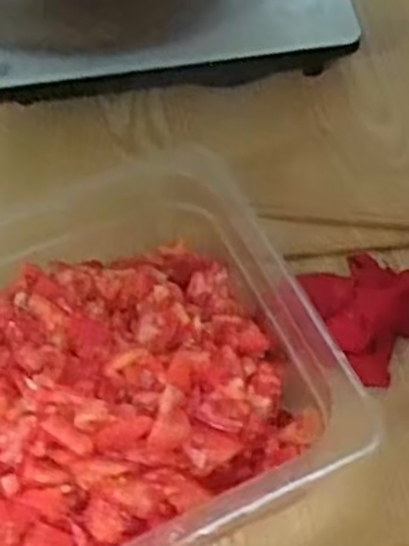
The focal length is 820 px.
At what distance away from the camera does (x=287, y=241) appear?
634 mm

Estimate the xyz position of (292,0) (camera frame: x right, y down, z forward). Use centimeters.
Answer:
(8.1, -24.6, 75.9)

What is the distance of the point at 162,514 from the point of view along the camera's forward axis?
1.452 ft

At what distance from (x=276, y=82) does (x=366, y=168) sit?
0.117 metres

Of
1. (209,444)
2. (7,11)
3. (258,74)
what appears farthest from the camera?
(258,74)

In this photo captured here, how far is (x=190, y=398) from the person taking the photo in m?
0.463

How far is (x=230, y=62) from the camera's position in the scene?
2.351 ft

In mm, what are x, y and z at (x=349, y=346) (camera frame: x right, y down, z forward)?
(96, 49, 538)

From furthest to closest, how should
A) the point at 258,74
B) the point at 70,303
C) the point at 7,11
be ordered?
the point at 258,74 → the point at 7,11 → the point at 70,303

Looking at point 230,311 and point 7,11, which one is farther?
point 7,11

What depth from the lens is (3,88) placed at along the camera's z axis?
2.354 feet

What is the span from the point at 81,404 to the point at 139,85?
35.6cm

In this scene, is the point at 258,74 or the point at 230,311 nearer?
the point at 230,311

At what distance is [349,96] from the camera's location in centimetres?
72.9

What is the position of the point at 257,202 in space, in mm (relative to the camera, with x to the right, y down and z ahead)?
(43, -55, 657)

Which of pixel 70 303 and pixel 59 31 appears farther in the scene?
pixel 59 31

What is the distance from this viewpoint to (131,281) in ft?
1.756

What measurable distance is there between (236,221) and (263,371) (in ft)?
0.387

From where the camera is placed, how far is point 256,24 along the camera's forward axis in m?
0.742

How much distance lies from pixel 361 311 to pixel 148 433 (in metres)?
0.179

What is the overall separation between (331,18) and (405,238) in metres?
0.245

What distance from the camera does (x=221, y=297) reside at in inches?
21.11

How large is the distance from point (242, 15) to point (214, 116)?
0.088 meters
